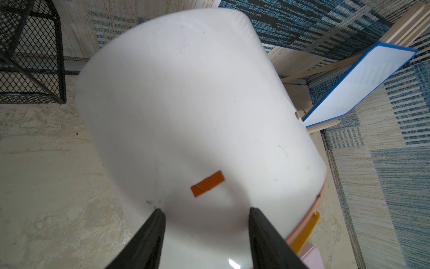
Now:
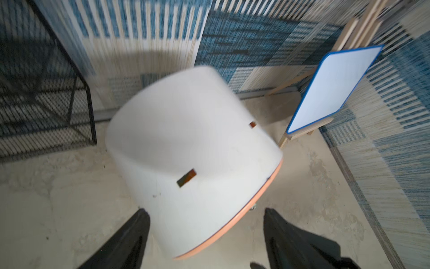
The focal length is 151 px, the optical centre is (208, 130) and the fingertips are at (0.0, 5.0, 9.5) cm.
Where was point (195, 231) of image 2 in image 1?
[208, 261]
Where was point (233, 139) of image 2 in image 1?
[276, 131]
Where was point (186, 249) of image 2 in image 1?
out of view
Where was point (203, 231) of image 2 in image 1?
[221, 263]
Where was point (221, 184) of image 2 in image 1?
[262, 201]
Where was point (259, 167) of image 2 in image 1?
[308, 179]
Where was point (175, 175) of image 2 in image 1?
[190, 176]
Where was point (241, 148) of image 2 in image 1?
[285, 146]
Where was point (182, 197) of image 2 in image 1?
[199, 211]
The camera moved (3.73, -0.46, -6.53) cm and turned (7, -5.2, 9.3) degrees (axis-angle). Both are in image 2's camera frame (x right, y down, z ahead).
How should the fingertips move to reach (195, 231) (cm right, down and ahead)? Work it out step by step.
In image 1: (208, 261)
Lens distortion: small
With the camera's turn undone = (208, 261) rotated by (-7, 5.2, -9.3) degrees = (248, 296)
Shift in y = 296 − 231 = 65 px
Pixels from centre = 296 − 130 = 166 px
Depth = (focal length × move down − pixels from centre × move ahead) ÷ shift = (151 × (-0.46) − 166 × (-6.53)) ÷ 65 = (-69.46 − (-1083.98)) ÷ 65 = 1014.52 ÷ 65 = 15.6 cm
Right of the camera ≈ -1.3 cm
Down from the camera ≈ 9.8 cm
Offset = (right, down, depth) − fingertips = (-1.3, 9.8, 15.6) − (0.0, 5.0, 9.5) = (-1.3, 4.8, 6.1) cm
Between the fingers? no
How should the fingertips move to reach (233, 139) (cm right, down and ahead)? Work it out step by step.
In image 1: (276, 131)
Lens distortion: small
With the camera's turn undone = (276, 131) rotated by (-7, 5.2, -9.3) degrees = (294, 137)
Shift in x = 294 − 233 = 61 px
Pixels from centre = 294 − 208 = 86 px
Depth = (focal length × move right − pixels from centre × move ahead) ÷ shift = (151 × 3.73 − 86 × (-6.53)) ÷ 61 = (563.23 − (-561.58)) ÷ 61 = 1124.81 ÷ 61 = 18.4 cm
Right of the camera = (x − centre x) × depth ÷ focal length = (233 − 208) × 18.4 ÷ 151 = 3.0 cm
Down from the camera = (y − centre y) × depth ÷ focal length = (139 − 130) × 18.4 ÷ 151 = 1.1 cm
Offset = (right, down, depth) − fingertips = (3.0, 1.1, 18.4) − (0.0, 5.0, 9.5) = (3.0, -3.9, 8.9) cm
Between the fingers? no
